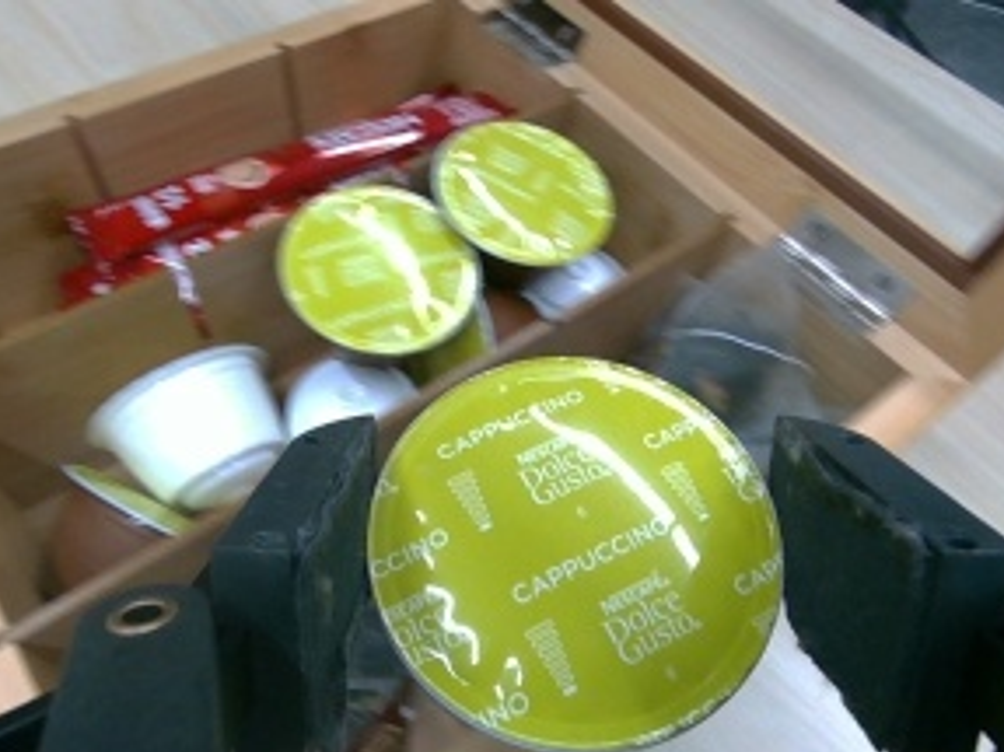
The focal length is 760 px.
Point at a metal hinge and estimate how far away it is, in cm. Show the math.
Position in the image: (848, 281)
Edge pixels: (788, 232), (894, 317)
Size in pixels = √((894 - 788)² + (317 - 232)²) = 136 px
Physical size ≈ 3.8 cm
Depth = focal length × physical size / size in pixels = 760 × 3.8 / 136 = 21.2 cm
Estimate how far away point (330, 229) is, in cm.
20.7
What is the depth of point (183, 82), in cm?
23.5
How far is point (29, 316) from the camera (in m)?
0.260
